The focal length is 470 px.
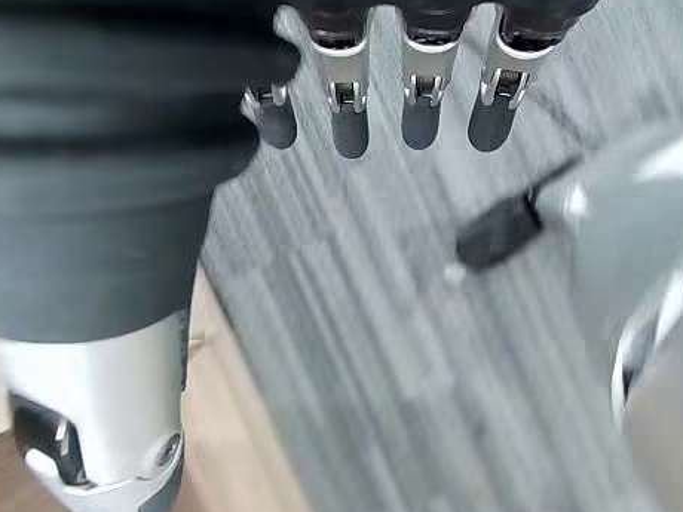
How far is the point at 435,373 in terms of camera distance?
0.67 metres

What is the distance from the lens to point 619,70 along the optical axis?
53.0 centimetres

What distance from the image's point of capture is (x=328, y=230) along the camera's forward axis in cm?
66.3

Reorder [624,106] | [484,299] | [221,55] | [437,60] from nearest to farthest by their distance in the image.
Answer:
1. [221,55]
2. [437,60]
3. [624,106]
4. [484,299]

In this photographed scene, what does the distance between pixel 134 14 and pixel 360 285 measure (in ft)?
2.06

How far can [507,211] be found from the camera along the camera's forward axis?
59.4cm

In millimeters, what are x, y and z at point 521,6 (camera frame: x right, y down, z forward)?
(36, -50, 94)

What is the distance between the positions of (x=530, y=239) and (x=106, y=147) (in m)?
0.60

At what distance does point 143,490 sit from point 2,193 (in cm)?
6.0

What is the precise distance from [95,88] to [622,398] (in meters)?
0.24

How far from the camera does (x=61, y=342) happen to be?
63 mm

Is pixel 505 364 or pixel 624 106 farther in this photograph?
pixel 505 364

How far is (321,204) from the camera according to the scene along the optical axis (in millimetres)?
658

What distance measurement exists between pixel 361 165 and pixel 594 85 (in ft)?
0.94

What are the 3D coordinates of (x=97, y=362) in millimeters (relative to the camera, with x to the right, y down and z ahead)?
(-35, 15, 66)

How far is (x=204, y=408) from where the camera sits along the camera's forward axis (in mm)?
680

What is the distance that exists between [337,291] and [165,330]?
0.61m

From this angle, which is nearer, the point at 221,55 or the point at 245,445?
the point at 221,55

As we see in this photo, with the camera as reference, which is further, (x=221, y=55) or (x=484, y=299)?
(x=484, y=299)

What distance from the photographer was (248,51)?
6.0cm

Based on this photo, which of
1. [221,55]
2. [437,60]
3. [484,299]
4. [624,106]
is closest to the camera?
[221,55]

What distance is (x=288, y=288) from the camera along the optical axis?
0.70 metres

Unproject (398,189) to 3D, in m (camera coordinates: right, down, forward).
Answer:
(0.076, -0.091, 0.626)
